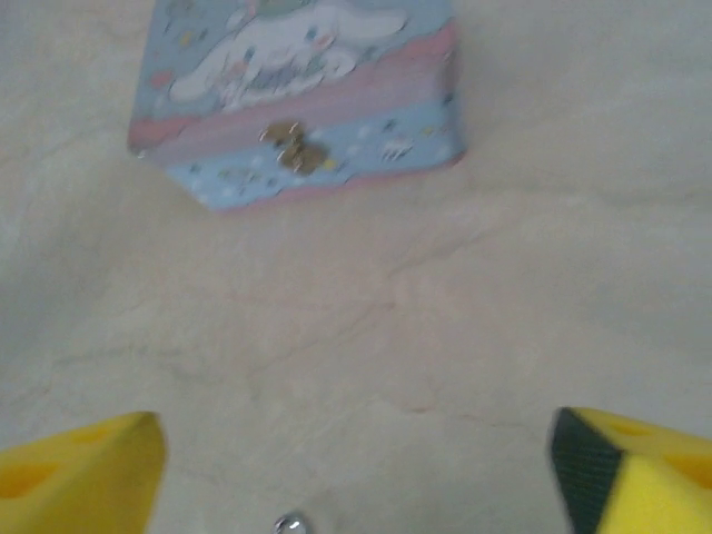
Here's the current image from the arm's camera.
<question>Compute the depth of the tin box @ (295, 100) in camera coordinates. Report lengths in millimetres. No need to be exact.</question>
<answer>Approx. 200 mm</answer>
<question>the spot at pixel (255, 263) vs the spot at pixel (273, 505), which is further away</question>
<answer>The spot at pixel (255, 263)</answer>
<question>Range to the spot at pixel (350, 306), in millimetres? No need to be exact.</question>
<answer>Approx. 238 mm</answer>
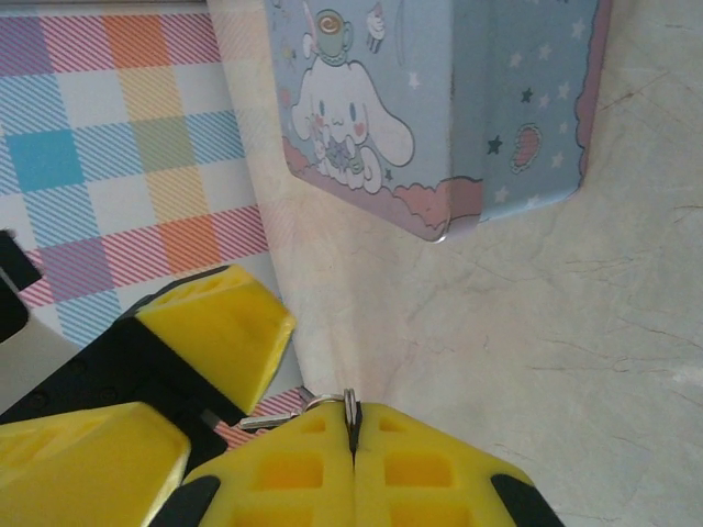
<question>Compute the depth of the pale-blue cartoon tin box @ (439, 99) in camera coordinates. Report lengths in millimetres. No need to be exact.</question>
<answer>Approx. 138 mm</answer>
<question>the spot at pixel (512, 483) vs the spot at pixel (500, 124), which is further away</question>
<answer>The spot at pixel (500, 124)</answer>
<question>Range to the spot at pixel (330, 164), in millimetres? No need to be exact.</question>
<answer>Approx. 230 mm</answer>
